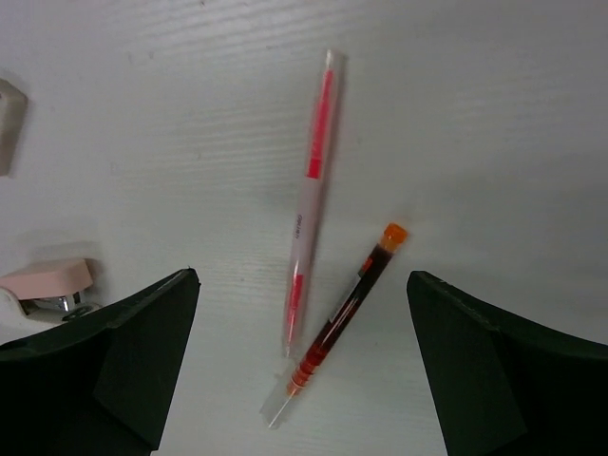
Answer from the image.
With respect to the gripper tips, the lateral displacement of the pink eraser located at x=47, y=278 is 14.4 centimetres left.
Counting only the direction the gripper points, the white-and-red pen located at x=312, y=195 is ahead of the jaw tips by 4.4 centimetres.
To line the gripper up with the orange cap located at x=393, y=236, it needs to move 4.2 centimetres right.
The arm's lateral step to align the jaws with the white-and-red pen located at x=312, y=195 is 0.5 centimetres right.
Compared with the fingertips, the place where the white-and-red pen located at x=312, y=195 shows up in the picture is higher.
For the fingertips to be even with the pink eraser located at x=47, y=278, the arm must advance 3.2 centimetres.
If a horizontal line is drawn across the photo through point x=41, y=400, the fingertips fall above it.
